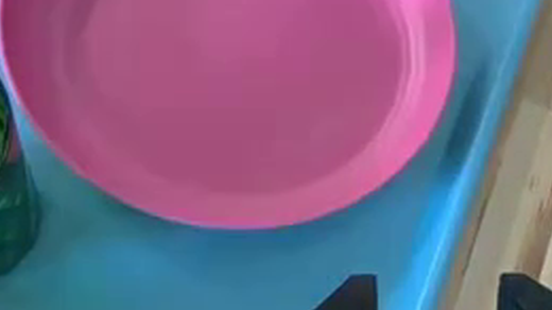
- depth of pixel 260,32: 42.6cm
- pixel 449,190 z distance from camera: 39.6cm
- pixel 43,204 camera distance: 38.3cm
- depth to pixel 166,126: 39.6cm
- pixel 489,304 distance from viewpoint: 38.4cm
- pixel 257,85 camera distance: 41.2cm
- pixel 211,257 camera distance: 38.0cm
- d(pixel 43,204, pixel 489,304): 25.1cm
